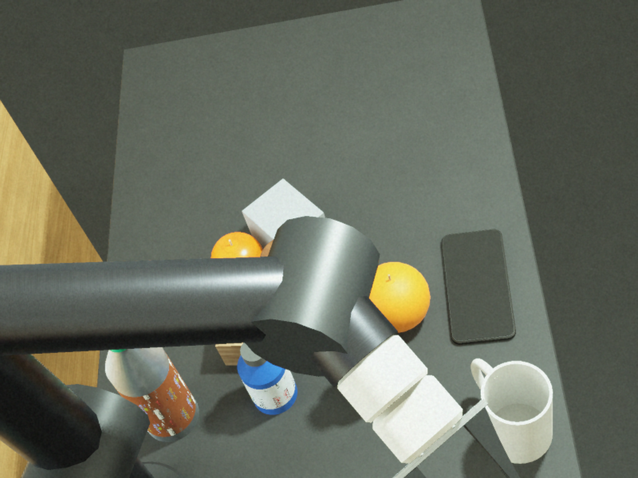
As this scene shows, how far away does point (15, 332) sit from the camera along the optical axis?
0.80 meters

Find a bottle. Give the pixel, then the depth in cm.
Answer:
(266, 382), 114.8 cm

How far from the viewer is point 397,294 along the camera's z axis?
3.889ft

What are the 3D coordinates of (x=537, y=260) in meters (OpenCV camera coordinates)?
(0.463, 0.045, 2.196)

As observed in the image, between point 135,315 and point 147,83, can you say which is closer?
point 135,315

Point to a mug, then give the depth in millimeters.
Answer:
(517, 403), 1158 millimeters

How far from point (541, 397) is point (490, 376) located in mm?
72

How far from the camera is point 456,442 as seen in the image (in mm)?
1149

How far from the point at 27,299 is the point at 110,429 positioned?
223 millimetres

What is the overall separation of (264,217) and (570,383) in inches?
38.24

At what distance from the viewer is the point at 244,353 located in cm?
113.6

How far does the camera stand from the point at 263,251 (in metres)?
1.21

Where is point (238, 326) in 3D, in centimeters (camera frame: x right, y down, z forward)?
(-6.5, 7.1, 84.1)

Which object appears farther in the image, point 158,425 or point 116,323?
point 158,425

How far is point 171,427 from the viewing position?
118.7 cm

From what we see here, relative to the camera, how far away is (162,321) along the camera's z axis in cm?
82.3

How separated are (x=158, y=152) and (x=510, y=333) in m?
0.58

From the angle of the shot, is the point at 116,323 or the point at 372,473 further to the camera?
the point at 372,473

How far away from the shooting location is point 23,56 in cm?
287.2
